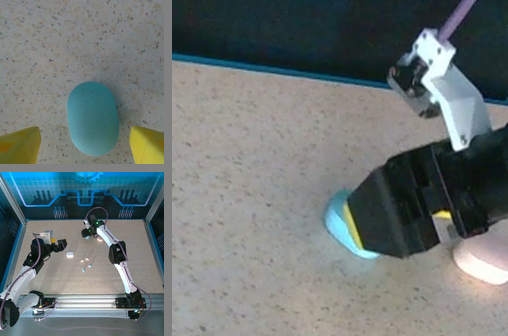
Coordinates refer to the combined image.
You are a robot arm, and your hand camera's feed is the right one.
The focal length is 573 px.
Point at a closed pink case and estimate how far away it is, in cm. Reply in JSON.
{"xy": [486, 263], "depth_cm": 48.4}
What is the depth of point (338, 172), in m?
0.51
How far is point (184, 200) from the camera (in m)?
0.41
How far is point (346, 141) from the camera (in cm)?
54.2
